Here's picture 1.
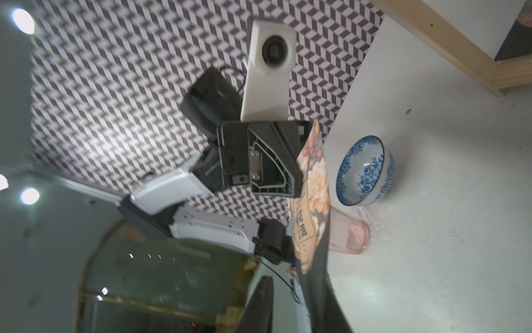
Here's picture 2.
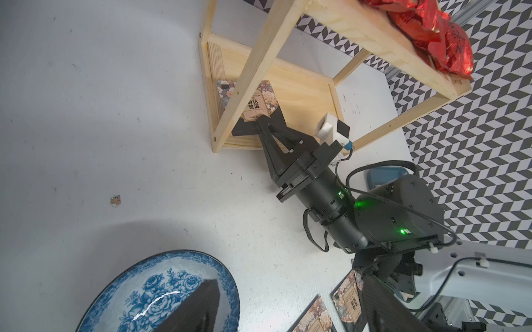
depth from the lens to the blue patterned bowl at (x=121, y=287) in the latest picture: 16.0 centimeters
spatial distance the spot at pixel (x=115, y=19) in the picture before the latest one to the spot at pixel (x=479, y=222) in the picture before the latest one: 89.7 centimeters
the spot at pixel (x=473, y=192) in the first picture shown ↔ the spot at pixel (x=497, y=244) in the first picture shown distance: 5.1 centimeters
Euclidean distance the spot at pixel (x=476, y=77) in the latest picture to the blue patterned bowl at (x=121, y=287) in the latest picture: 92.9 centimeters
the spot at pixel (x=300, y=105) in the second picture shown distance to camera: 39.1 centimeters
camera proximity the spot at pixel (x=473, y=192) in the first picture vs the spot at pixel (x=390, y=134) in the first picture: the spot at pixel (x=473, y=192) in the first picture
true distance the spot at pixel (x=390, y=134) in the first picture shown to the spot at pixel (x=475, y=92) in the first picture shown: 11.9 centimeters
